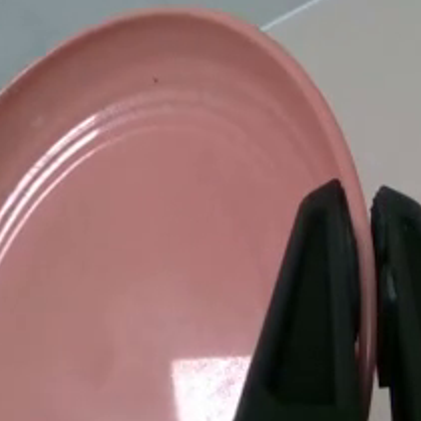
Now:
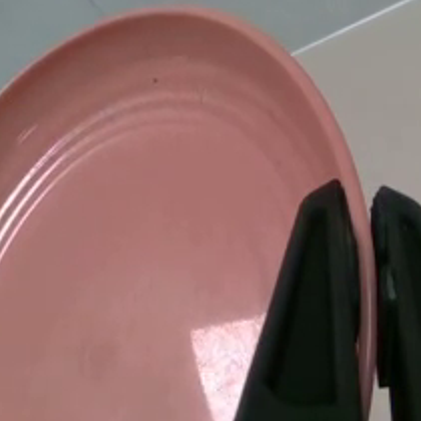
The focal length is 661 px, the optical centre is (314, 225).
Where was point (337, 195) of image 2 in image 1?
on the gripper
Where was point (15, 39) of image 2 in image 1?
out of view
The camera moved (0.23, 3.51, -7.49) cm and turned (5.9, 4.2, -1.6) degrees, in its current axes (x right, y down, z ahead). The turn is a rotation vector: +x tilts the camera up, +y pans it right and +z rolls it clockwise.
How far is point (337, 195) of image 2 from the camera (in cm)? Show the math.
Match in image 1: it moves with the camera, so can't triangulate
Estimated depth ≈ 11.3 cm
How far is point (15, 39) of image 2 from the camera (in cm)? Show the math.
Match in image 1: out of view, so can't triangulate
Estimated depth ≈ 79.8 cm
